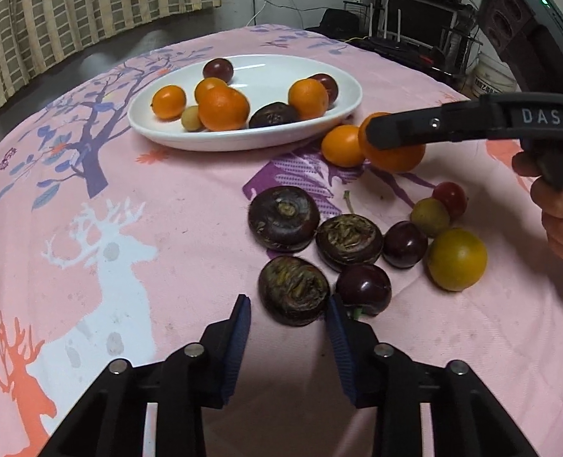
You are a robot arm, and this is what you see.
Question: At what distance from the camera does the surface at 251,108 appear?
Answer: It's roughly 25.9 centimeters from the lens.

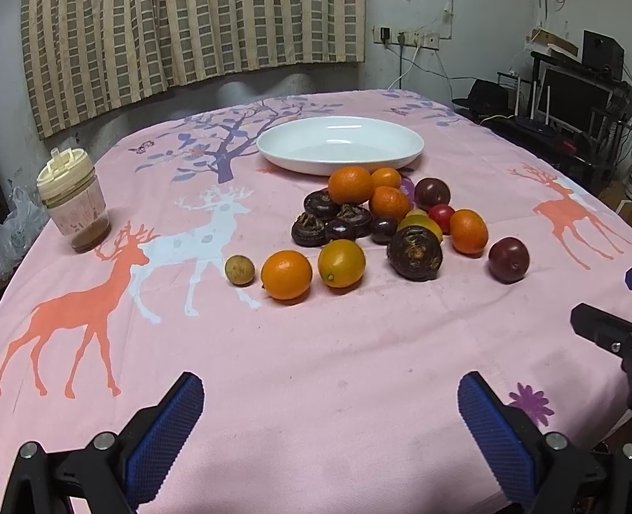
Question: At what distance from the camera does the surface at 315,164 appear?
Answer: It's roughly 36.9 centimeters from the lens.

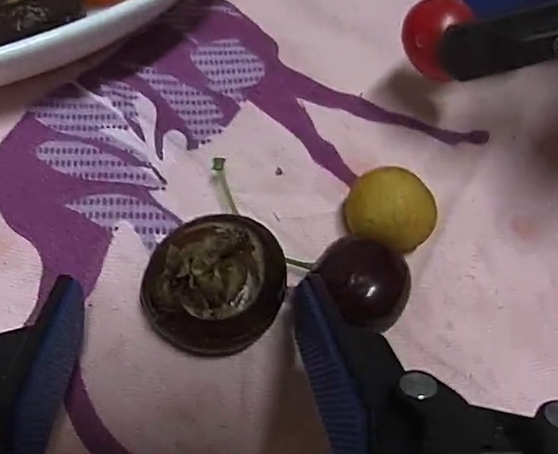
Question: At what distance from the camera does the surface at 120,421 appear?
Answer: It's roughly 12.0 centimeters from the lens.

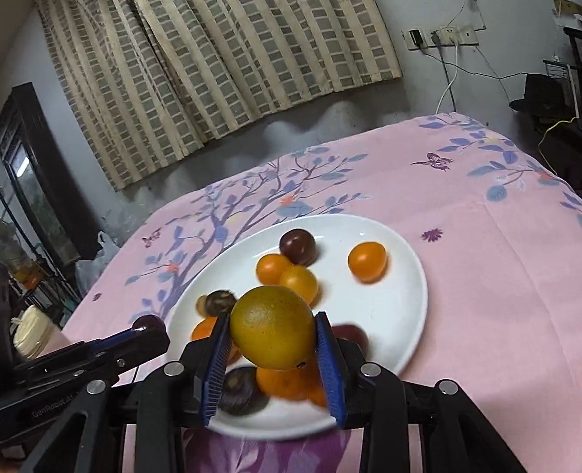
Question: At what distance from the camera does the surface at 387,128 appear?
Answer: It's roughly 55.3 centimeters from the lens.

